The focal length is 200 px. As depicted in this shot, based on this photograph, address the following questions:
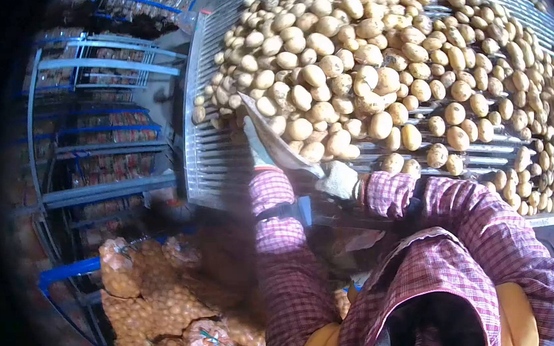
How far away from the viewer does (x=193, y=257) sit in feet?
3.444

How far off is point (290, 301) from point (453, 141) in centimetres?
45.7

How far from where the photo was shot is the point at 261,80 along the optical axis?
19.33 inches

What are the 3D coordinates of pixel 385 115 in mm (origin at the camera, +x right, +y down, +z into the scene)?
(238, -131, 391)

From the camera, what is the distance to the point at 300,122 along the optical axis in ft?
1.548

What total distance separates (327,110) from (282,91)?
4.58 inches

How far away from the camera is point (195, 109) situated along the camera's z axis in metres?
0.811

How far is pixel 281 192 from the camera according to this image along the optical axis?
0.428 meters

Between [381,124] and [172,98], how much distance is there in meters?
2.954

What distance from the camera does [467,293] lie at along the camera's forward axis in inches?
3.37

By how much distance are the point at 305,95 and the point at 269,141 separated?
0.132 meters

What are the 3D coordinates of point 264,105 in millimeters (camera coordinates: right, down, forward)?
(-36, -173, 500)

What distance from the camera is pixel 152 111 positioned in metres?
2.681

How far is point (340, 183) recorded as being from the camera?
390 mm

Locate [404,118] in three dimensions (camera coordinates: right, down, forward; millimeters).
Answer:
(291, -130, 387)

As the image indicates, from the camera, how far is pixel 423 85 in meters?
0.348

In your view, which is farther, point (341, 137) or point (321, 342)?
point (341, 137)

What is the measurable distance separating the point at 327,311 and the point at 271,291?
0.319 feet

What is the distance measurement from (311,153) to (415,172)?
249 millimetres
